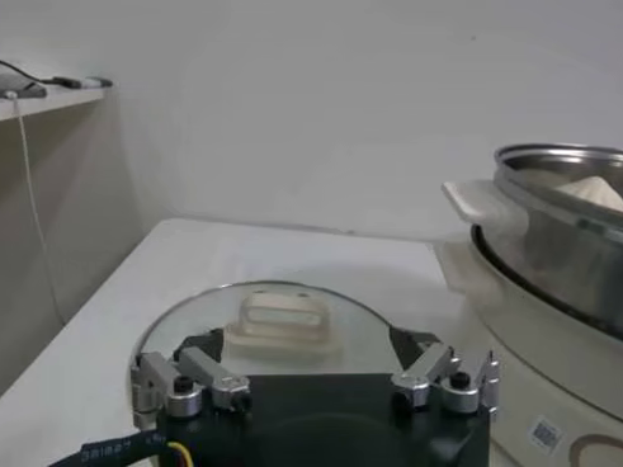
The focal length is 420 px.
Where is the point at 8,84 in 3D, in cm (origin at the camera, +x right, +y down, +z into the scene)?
(-37.1, -18.2, 48.5)

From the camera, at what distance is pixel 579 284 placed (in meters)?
0.270

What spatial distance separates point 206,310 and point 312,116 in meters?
0.357

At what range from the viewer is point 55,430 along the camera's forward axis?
1.027ft

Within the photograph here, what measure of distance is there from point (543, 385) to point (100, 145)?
0.708 metres

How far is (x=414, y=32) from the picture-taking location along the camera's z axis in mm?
616

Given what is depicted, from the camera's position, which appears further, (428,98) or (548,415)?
(428,98)

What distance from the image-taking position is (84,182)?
0.720m

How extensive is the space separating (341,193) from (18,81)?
48.8 cm

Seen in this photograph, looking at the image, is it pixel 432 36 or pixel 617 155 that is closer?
pixel 617 155

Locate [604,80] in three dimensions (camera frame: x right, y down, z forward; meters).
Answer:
(0.429, -0.224, 0.634)

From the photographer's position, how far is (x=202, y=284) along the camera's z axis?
1.755ft

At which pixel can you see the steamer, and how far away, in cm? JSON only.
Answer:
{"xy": [588, 254], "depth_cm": 26.2}

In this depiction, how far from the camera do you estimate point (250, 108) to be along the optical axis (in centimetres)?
66.8

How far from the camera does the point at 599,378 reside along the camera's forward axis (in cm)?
27.2

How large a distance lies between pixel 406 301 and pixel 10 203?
71.5cm

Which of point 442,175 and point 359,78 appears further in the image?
point 442,175

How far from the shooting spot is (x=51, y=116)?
0.677 meters
